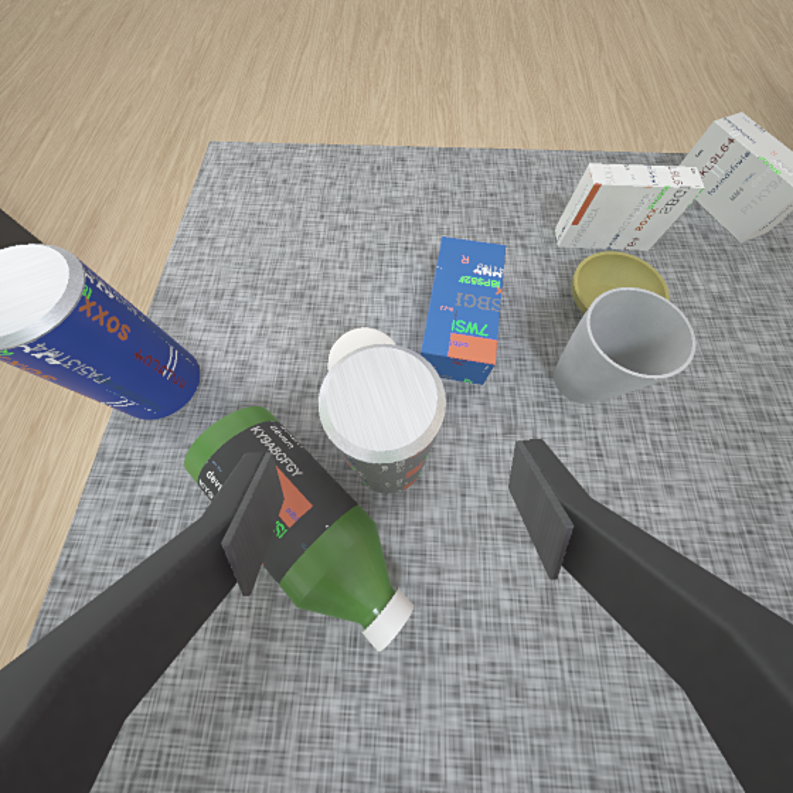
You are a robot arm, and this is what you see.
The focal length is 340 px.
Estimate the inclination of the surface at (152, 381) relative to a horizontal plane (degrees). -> 90°
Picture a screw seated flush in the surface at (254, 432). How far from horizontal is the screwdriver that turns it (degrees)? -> 56°
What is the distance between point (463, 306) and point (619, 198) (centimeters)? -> 17 centimetres
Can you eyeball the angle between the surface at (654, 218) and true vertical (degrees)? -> 0°
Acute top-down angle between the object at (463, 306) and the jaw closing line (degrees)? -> 77°
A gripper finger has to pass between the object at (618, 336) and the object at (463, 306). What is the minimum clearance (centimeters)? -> 5 centimetres
